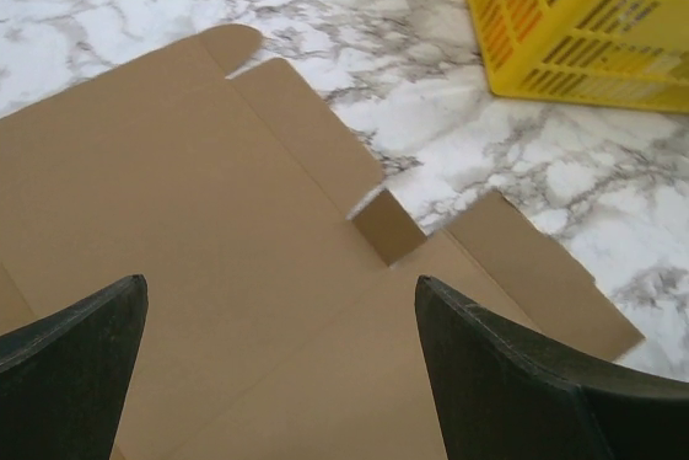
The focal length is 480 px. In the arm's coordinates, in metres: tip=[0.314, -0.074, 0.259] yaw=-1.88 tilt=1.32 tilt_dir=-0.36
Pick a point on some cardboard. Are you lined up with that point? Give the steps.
Cardboard: at (280, 399)
Spot straight below the gripper: (225, 383)
Offset right in the image ~ 0.042 m
Offset up in the image ~ -0.011 m
Image right, in the arm's axes = (cos(yaw), sin(yaw)) = (cos(-1.88), sin(-1.88)) = (-0.304, -0.953)
Image up, in the arm's axes = (-sin(yaw), cos(yaw)) = (0.953, -0.304)
Move = offset right * image right + offset up * image up = 0.042 * (-0.304, -0.953) + (-0.011) * (0.953, -0.304) = (-0.023, -0.037) m
Goal = tip + move = (0.314, -0.074) + (-0.023, -0.037) = (0.291, -0.111) m
Length of the move = sqrt((-0.023)**2 + (-0.037)**2) = 0.044 m
Lined up (within 0.02 m)? 0.044 >= 0.02, so no
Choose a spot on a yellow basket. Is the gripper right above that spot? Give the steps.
Yellow basket: at (581, 5)
Spot straight below the gripper: (225, 383)
Offset right in the image ~ 0.265 m
Offset up in the image ~ 0.290 m
Image right, in the arm's axes = (cos(yaw), sin(yaw)) = (cos(-1.88), sin(-1.88)) = (-0.304, -0.953)
Image up, in the arm's axes = (-sin(yaw), cos(yaw)) = (0.953, -0.304)
Move = offset right * image right + offset up * image up = 0.265 * (-0.304, -0.953) + 0.290 * (0.953, -0.304) = (0.196, -0.341) m
Goal = tip + move = (0.314, -0.074) + (0.196, -0.341) = (0.510, -0.415) m
Length of the move = sqrt(0.196**2 + (-0.341)**2) = 0.393 m
Lined up (within 0.02 m)? 0.393 >= 0.02, so no
